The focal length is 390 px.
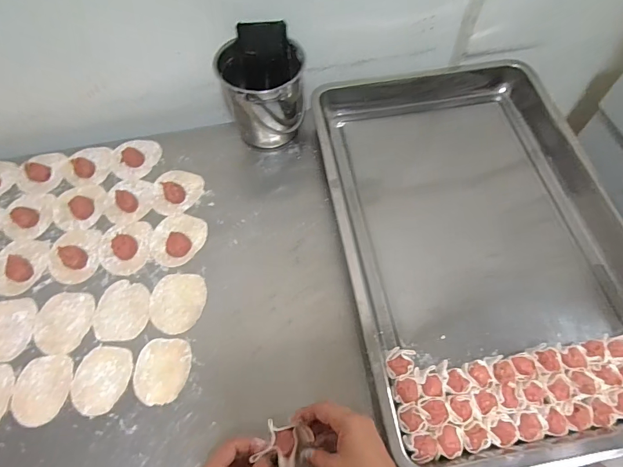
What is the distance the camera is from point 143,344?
1.651 feet

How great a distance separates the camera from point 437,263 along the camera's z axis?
0.569m

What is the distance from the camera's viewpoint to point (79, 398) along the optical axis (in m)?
0.474

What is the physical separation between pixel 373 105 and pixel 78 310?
0.579m

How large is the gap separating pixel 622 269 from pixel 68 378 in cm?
73.1

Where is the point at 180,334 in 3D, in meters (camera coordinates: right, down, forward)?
(-0.171, 0.131, 0.508)

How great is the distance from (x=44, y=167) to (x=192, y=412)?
46.5cm

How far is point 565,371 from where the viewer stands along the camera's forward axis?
450 mm

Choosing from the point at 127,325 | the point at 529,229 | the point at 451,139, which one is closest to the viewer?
the point at 127,325

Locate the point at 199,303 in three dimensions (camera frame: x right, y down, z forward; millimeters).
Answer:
(-153, 96, 531)

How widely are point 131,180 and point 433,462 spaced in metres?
0.578

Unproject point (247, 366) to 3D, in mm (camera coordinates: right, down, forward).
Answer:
(-80, 166, 485)

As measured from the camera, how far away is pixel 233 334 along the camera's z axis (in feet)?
1.667

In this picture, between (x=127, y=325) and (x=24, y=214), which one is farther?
(x=24, y=214)

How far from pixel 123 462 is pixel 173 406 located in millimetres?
75

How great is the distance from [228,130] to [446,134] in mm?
389

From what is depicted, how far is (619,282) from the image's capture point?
1.712ft

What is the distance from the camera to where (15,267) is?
54.4 cm

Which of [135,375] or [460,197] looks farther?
[460,197]

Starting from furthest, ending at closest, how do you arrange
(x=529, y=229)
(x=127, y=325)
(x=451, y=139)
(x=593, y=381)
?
(x=451, y=139) > (x=529, y=229) > (x=127, y=325) > (x=593, y=381)

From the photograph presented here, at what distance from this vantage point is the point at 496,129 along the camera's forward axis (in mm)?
667

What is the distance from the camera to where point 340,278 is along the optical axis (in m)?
0.551

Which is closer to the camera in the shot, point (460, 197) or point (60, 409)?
point (60, 409)
